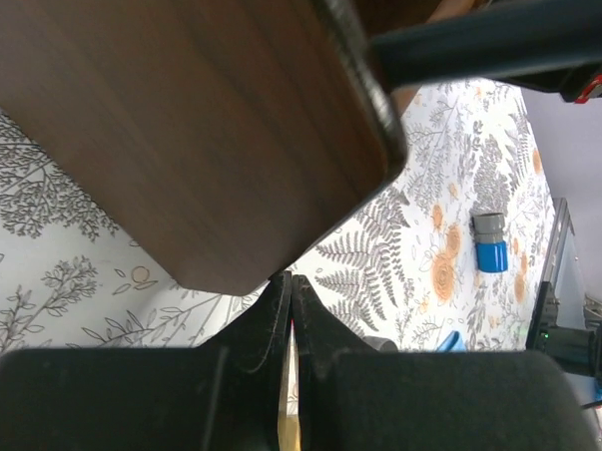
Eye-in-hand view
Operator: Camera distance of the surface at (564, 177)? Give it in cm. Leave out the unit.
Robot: 67.2
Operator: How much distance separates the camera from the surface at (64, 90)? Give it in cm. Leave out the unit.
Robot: 10.4
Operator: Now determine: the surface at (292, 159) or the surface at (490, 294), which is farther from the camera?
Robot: surface at (490, 294)
